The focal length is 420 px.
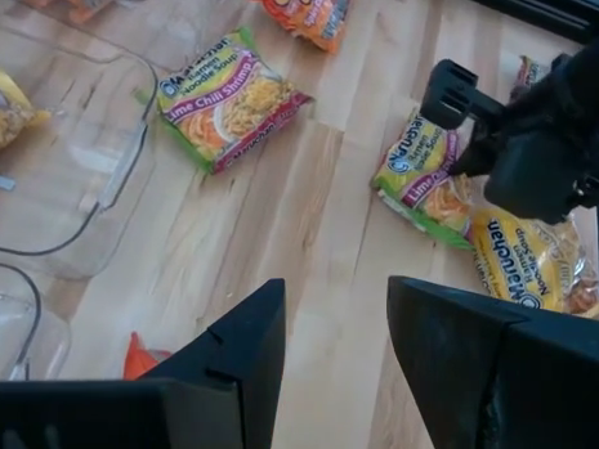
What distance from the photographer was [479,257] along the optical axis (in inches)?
16.67

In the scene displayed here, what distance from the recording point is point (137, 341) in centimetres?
32.4

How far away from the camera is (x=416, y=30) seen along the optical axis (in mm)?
558

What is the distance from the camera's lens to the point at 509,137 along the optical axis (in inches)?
12.64

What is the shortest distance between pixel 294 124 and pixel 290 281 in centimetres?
17.5

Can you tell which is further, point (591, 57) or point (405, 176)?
point (405, 176)

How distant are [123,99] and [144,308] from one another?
212 mm

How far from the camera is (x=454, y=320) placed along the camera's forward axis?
7.4 centimetres

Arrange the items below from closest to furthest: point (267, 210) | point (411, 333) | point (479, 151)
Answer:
point (411, 333) < point (479, 151) < point (267, 210)

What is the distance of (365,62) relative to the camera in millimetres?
512

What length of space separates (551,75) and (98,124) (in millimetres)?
388

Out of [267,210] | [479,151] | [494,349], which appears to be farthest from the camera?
[267,210]

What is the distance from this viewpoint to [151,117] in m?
0.414

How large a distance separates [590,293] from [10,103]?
55.3 cm

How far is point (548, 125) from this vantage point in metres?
0.296

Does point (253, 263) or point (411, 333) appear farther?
point (253, 263)

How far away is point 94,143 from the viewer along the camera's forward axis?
391 mm

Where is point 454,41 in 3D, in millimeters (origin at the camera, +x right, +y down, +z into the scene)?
(211, -249, 567)

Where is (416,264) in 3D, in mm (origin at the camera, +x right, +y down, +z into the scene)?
(118, 40, 419)

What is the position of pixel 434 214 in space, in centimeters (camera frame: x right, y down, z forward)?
(13.3, -1.0, 41.0)

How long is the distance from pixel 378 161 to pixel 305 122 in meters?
0.090

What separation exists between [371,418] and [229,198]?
234mm

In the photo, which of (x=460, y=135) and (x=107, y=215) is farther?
(x=460, y=135)
